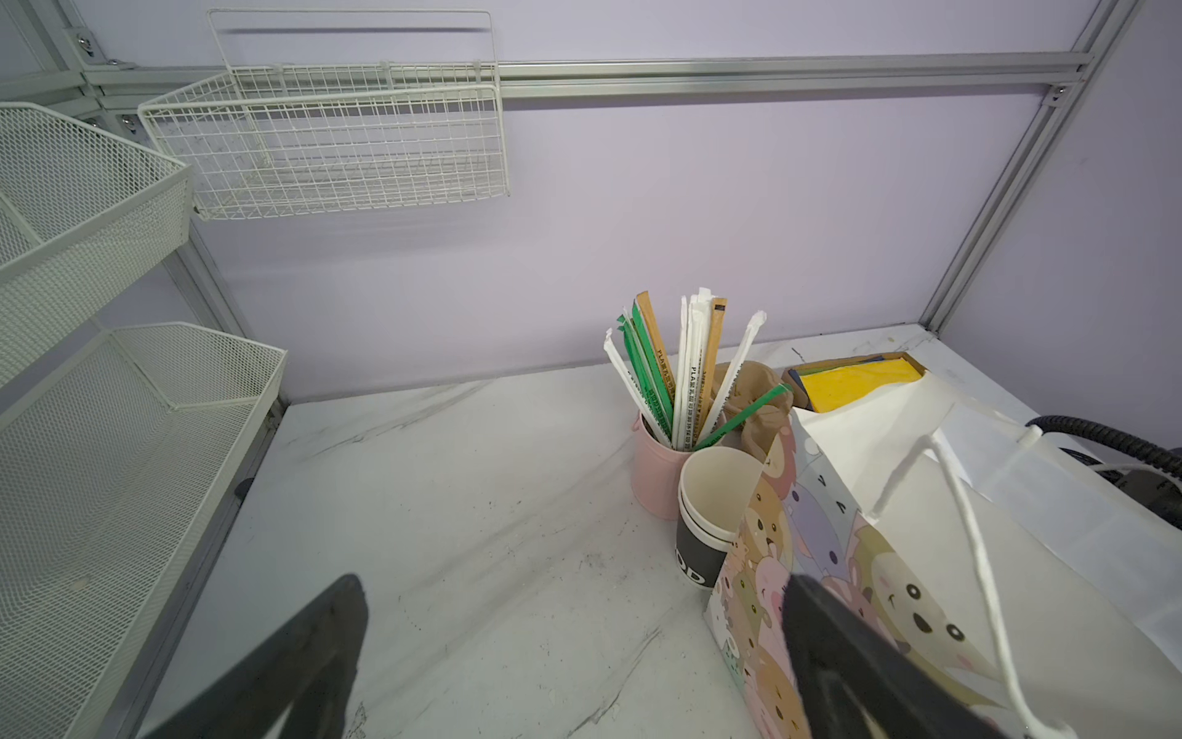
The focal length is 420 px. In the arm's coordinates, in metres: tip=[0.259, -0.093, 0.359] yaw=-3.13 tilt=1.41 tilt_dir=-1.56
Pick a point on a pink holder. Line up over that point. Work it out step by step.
Pink holder: at (659, 463)
Spot straight below the gripper: below the picture
Error right in the picture ~ 0.083 m
Error up in the picture ~ 0.250 m
Picture right, in the arm's axes = (cos(yaw), sin(yaw)) = (cos(-3.13), sin(-3.13)) = (-1.000, -0.012)
Picture up, in the arm's axes = (-sin(yaw), cos(yaw)) = (0.012, -1.000)
Move = error right * picture right + error up * picture up = 0.083 * (-1.000, -0.012) + 0.250 * (0.012, -1.000) = (-0.080, -0.251) m
Target = tip + move = (0.259, -0.093) + (-0.080, -0.251) = (0.179, -0.344) m
Length of the move = sqrt((-0.080)**2 + (-0.251)**2) = 0.263 m
Lined up before the move (within 0.02 m)? 0.263 >= 0.02, so no
